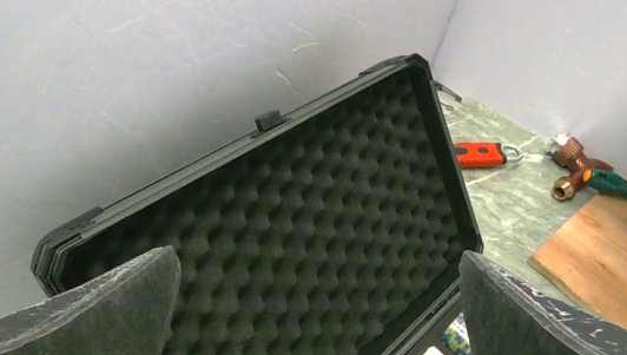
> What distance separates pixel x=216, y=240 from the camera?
The depth is 349 mm.
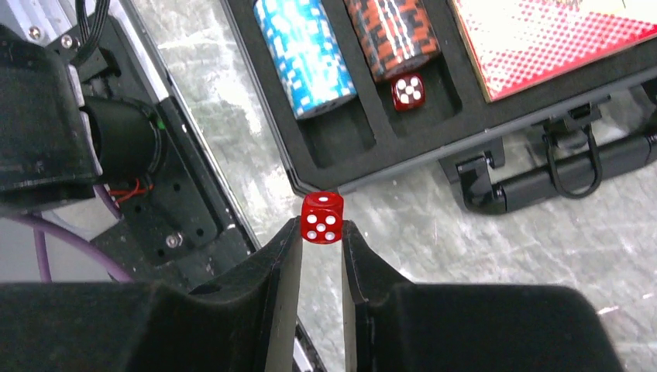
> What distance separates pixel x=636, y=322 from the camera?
The depth is 235 mm.
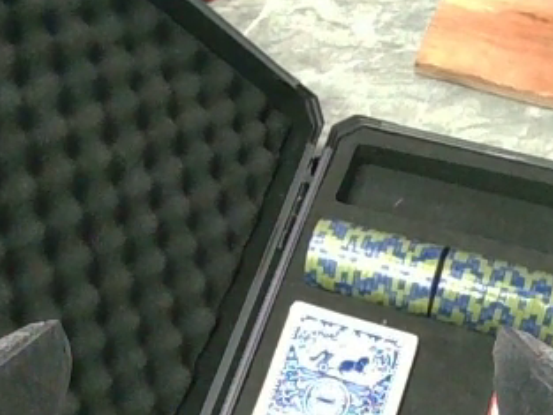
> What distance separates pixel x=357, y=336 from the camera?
The depth is 373 mm.
